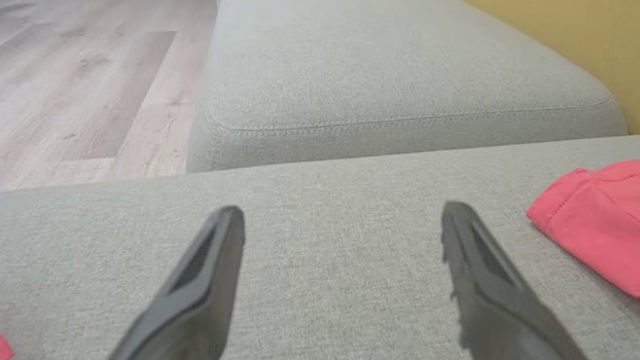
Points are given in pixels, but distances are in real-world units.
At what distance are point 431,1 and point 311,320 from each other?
91.2 cm

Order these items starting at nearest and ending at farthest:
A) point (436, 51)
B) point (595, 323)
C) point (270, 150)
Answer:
point (595, 323)
point (270, 150)
point (436, 51)

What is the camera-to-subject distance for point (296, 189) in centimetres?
37.9

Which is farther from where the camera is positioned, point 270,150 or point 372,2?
point 372,2

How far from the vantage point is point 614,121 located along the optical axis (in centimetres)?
63.4

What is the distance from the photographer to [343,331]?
0.246m

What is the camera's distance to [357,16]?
874 millimetres

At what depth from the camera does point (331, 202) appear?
14.03 inches

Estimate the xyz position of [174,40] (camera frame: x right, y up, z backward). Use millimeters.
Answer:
(-625, 602, -2182)

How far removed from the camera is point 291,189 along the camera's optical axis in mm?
380

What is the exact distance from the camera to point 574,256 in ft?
0.927

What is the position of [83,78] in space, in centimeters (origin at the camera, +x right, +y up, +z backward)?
(-81.5, 35.1, -175.6)

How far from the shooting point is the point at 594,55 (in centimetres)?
73.2

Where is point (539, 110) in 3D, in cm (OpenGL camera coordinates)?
(26.9, 8.5, -60.2)

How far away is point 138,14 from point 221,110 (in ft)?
7.545

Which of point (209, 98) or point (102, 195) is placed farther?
point (209, 98)

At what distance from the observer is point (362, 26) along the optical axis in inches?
31.65

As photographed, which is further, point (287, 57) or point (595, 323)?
point (287, 57)

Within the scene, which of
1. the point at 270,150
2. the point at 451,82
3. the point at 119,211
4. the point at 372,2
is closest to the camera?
the point at 119,211

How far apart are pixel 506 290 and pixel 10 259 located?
0.328 m

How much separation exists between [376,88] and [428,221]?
1.056 feet

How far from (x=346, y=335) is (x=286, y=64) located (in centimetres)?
49.1

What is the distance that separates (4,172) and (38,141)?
0.157 m
